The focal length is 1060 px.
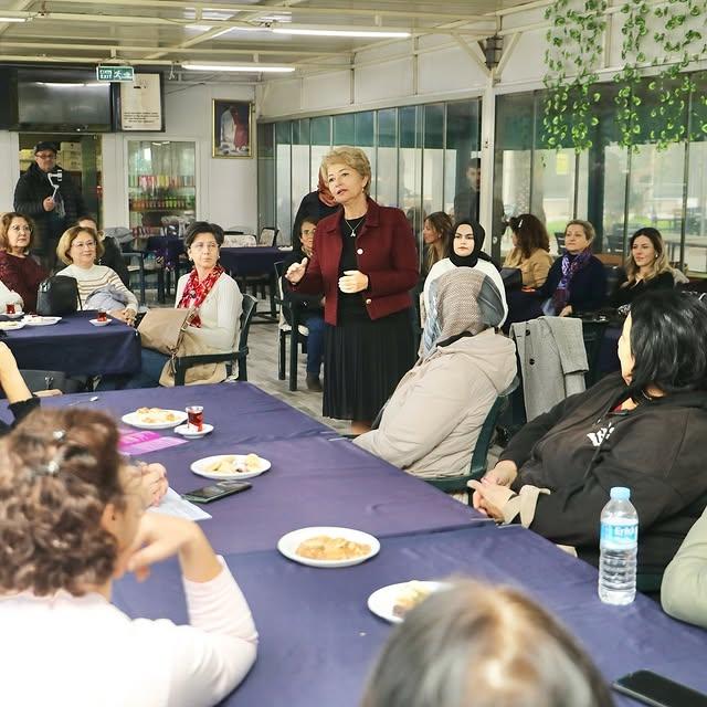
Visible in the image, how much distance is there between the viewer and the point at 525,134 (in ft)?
36.1

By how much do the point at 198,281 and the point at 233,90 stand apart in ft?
40.7

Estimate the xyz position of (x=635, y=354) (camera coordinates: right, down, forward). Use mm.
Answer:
(735, 1, 2764)

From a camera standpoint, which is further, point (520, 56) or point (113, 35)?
point (113, 35)

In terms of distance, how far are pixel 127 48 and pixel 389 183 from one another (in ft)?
12.4

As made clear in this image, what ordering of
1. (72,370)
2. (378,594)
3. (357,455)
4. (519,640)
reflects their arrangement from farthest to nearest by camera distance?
(72,370) → (357,455) → (378,594) → (519,640)

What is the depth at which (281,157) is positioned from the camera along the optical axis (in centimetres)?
1744

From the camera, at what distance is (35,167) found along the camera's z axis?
12.1 meters

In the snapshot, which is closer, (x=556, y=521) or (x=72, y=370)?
(x=556, y=521)

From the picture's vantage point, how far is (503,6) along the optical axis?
426 inches

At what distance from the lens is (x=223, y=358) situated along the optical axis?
608cm

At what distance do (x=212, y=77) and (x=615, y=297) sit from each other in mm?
11521

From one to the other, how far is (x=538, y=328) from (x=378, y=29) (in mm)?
5988

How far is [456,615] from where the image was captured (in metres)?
0.74

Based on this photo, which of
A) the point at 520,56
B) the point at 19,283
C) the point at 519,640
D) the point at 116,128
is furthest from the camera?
the point at 116,128

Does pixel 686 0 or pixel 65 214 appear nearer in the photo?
pixel 686 0

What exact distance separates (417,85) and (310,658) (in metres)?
11.9

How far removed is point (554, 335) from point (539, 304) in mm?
2680

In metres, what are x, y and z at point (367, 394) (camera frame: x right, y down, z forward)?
(0.07, 0.21, 5.34)

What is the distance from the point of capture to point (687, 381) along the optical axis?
8.94 ft

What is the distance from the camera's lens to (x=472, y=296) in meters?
3.88

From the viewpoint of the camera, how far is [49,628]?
1.39m

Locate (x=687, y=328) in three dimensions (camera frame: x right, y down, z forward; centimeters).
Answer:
(85, -6, 271)
